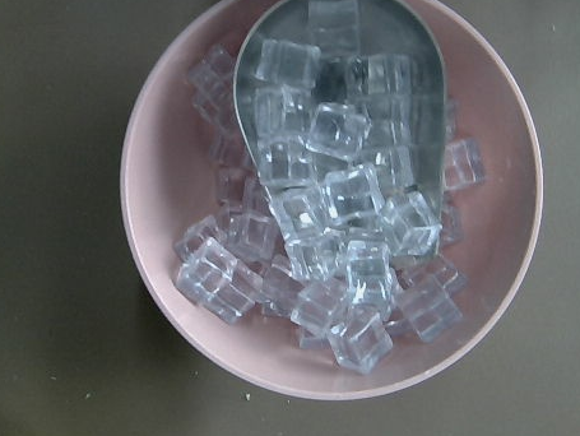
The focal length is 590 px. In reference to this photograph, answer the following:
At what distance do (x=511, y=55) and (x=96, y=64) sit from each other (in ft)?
0.88

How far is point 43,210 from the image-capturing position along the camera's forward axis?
1.194 ft

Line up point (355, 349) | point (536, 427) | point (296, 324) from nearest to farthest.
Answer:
point (355, 349) → point (296, 324) → point (536, 427)

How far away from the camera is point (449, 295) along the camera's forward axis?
315 millimetres

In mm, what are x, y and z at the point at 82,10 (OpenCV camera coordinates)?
(-132, -131, 363)

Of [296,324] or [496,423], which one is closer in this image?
[296,324]

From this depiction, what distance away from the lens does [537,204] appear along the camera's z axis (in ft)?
0.94

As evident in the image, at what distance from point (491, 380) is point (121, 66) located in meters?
0.31

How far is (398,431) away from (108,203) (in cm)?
23.1

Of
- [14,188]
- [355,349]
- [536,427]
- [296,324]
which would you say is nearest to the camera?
[355,349]

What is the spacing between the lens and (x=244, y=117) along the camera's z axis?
0.29 m

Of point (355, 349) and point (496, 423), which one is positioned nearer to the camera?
point (355, 349)

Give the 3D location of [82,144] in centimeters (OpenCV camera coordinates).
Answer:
(-13.1, -4.6, 36.5)

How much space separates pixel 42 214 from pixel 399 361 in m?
0.23

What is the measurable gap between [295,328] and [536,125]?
0.669 feet

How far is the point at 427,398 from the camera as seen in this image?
382mm

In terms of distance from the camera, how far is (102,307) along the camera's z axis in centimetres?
36.7

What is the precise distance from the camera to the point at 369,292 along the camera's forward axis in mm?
293

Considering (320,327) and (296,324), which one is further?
(296,324)

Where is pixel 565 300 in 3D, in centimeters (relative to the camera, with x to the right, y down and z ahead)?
(17.6, 5.2, 38.6)

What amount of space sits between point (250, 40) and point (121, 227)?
159mm

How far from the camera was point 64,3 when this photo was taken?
1.190 ft

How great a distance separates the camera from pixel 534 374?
386mm
